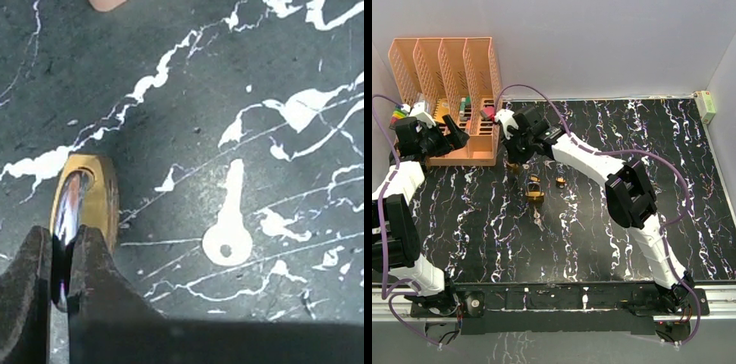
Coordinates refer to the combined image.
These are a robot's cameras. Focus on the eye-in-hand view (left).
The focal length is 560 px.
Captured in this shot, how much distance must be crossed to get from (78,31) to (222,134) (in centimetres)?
7.3

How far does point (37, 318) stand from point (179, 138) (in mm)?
151

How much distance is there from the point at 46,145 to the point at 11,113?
21 mm

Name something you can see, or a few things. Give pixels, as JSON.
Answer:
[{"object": "small brass padlock", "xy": [88, 195]}]

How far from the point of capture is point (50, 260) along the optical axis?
11.7 centimetres

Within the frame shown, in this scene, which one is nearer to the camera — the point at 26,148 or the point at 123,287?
the point at 123,287

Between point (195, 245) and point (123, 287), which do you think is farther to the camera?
point (195, 245)

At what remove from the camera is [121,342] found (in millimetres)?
34

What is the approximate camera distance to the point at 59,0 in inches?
8.89

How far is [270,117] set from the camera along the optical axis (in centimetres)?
23.3

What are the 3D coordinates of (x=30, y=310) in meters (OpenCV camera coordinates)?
(-0.025, 0.021, 0.087)

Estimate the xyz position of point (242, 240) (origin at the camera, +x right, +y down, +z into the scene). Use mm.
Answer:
(24, 24, 236)

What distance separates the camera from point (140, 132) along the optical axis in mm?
231

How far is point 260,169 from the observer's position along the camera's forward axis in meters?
0.23

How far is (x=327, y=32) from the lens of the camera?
0.23m

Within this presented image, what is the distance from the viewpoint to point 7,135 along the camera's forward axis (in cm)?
22.9

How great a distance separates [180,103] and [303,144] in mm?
52
